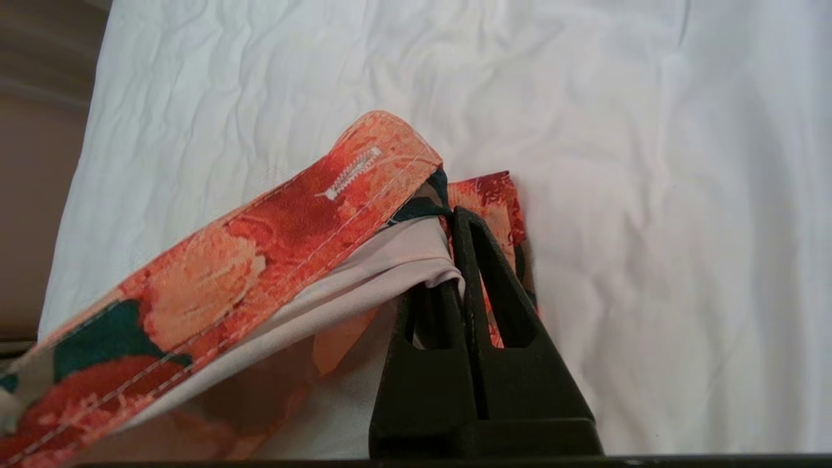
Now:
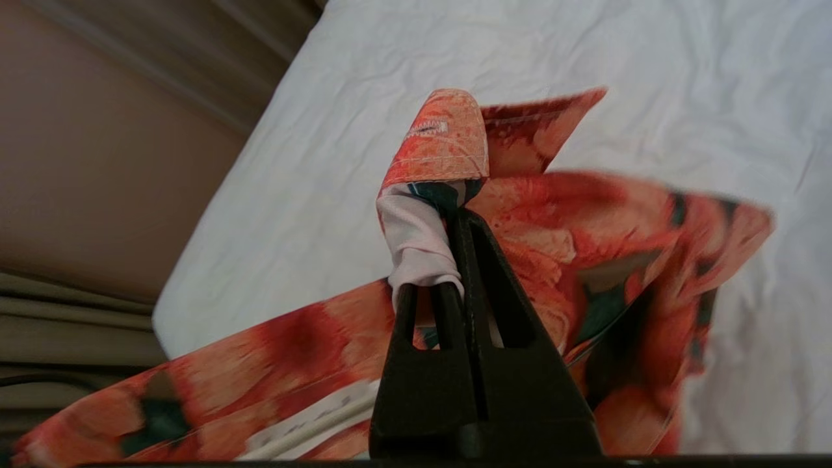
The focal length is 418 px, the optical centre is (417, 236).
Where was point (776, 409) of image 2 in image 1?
[675, 365]
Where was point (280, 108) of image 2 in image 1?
[100, 89]
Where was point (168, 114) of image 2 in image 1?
[18, 125]
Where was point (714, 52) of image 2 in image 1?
out of view
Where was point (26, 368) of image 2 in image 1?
out of view
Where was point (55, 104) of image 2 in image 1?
out of view
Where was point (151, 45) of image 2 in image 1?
out of view
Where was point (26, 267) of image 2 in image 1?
out of view
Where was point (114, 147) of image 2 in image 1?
out of view
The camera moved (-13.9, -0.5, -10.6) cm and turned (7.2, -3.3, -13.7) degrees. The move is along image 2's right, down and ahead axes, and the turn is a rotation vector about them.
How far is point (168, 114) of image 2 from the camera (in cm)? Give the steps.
In image 1: (18, 125)
Lens distortion: small
Corrected for the turn = (18, 125) rotated by (-7.2, 3.3, 13.7) degrees = (102, 103)
Disparity in x = 102 - 168 = -66 px
Pixels from centre = 102 - 417 = -315 px
Depth = (focal length * move right - pixels from centre * move ahead) / disparity = (418 * (-13.9) - (-315) * (-10.6)) / (-66) = (-5810.2 - 3339) / (-66) = -9149.2 / (-66) = 138.6 cm
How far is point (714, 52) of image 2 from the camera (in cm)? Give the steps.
In image 1: out of view, so can't triangulate
Depth by eye ~ 39.7 cm
